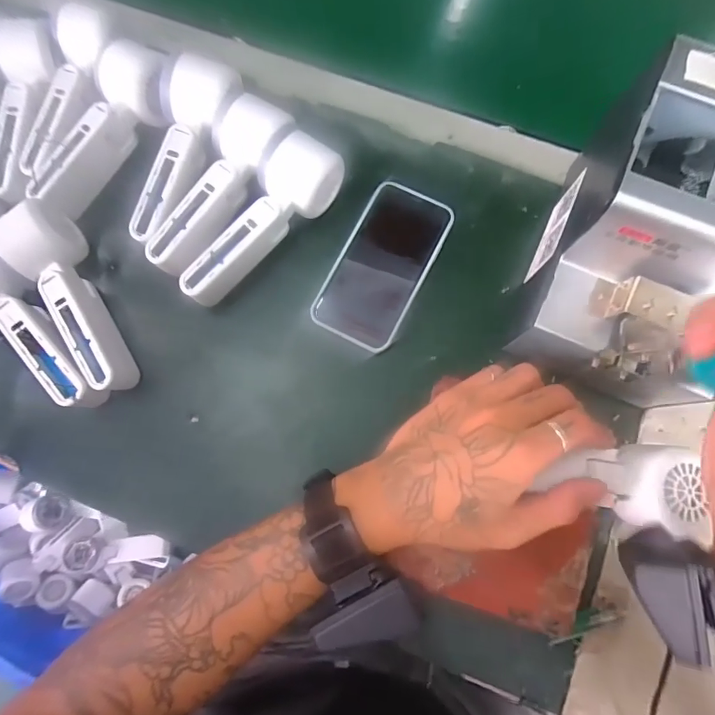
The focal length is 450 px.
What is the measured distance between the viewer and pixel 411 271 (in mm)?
383

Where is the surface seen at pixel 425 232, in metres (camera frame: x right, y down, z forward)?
(0.058, -0.108, 0.389)

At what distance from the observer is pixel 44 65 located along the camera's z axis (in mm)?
381

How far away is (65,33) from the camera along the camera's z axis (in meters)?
0.381

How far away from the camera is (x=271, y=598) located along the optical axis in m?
0.273

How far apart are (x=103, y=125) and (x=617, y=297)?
0.424 metres

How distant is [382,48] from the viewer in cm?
122.9

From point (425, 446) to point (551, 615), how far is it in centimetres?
14.3

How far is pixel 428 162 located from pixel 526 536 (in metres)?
0.312

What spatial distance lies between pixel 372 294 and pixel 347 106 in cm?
18.9

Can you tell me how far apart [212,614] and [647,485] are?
0.932 feet

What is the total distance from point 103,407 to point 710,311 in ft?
1.341

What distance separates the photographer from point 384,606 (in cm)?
26.5

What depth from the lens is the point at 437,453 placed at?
0.903ft

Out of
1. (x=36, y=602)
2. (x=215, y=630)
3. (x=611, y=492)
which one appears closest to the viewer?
(x=215, y=630)

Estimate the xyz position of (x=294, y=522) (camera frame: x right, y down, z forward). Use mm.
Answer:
(-40, 105, 288)

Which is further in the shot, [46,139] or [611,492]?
[46,139]

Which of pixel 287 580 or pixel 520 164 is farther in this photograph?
pixel 520 164

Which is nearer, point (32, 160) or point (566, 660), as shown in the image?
point (566, 660)

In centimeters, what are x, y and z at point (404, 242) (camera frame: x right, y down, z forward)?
(4.1, -9.9, 38.8)

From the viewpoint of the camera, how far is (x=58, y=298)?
342 millimetres

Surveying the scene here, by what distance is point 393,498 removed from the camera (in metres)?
0.277

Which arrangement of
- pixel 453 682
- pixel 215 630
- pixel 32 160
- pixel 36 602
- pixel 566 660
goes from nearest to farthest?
pixel 215 630, pixel 566 660, pixel 32 160, pixel 453 682, pixel 36 602
